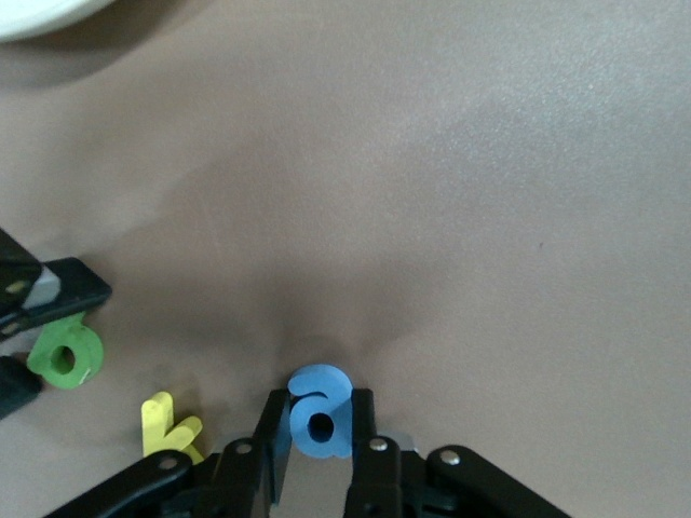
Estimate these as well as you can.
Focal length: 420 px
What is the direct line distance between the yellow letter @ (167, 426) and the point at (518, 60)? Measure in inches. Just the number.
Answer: 7.2
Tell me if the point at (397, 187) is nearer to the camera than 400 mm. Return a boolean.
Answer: true
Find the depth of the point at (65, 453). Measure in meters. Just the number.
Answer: 0.172
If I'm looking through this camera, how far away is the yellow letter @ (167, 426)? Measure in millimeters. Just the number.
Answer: 159
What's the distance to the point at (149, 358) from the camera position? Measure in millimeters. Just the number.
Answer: 163
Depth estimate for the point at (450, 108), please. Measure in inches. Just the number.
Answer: 5.6
